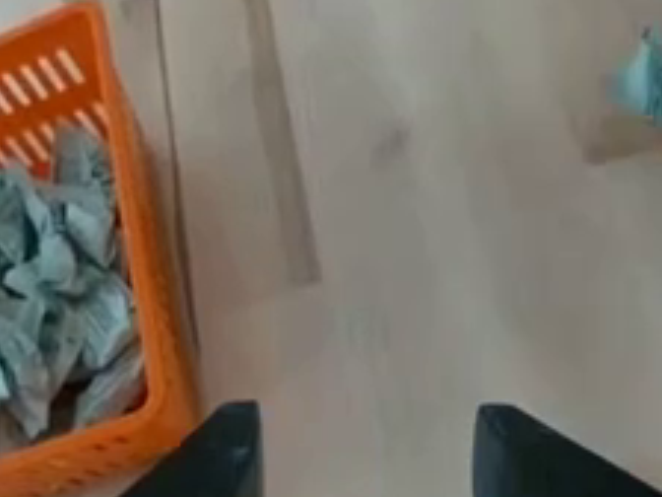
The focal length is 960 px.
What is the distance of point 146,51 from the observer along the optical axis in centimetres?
37.1

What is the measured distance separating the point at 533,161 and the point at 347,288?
7.0 cm

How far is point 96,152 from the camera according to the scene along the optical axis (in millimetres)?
324

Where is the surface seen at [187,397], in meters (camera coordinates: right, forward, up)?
(-0.043, 0.281, -0.044)

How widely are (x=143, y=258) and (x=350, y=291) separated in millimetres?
71

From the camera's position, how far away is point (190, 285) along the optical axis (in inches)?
12.37

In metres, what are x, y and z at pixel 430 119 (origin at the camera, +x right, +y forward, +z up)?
(0.032, 0.320, 0.042)

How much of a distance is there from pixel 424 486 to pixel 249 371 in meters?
0.065

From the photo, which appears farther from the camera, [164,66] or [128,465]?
[164,66]

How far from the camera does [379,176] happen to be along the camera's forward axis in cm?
31.4

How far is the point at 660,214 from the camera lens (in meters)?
0.281

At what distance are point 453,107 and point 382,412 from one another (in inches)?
4.16

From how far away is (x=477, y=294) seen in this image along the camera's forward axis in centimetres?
28.5

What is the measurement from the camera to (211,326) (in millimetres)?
305

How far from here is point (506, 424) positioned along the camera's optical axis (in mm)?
102

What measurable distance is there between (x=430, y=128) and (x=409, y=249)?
4.5 cm

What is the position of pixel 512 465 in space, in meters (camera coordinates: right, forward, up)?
(0.017, 0.091, -0.021)

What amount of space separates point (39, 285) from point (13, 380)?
0.032m

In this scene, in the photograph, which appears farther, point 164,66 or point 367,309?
point 164,66

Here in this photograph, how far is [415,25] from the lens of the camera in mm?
340
